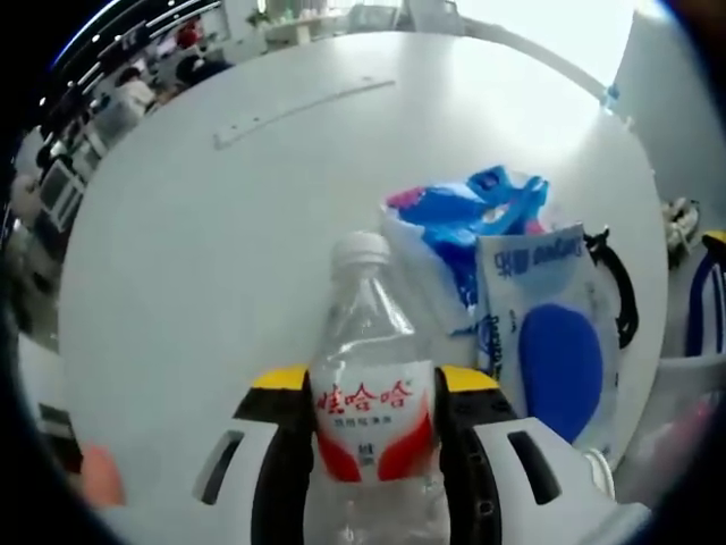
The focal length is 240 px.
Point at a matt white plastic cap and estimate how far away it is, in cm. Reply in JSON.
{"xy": [361, 246], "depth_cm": 11.7}
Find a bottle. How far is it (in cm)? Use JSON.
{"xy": [371, 369], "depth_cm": 8.4}
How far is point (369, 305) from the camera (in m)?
0.104
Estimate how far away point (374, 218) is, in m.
0.178
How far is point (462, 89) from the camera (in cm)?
32.1
